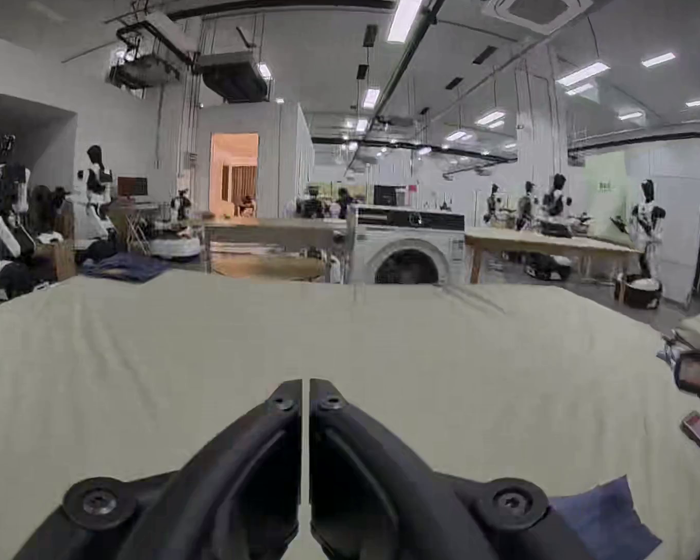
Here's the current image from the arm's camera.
Find the depth of the spot at column 353, row 331. Tell me briefly.
Answer: 2.1 ft from the camera.
How much more distant from the viewpoint is the spot at column 352, row 48 than the spot at column 190, row 424? Tell me briefly.
Answer: Depth difference is 19.1 ft.
closer to camera: the spot at column 398, row 213 or the spot at column 204, row 180? Tell me briefly.
Answer: The spot at column 398, row 213, it seems.
Give me the range from the camera to the spot at column 527, row 119. Tell me briefly.
Answer: Somewhere near 17.7 ft.
Tell me the distance from the camera to the spot at column 227, row 176. Tell me briefly.
Answer: Maybe 21.4 ft.
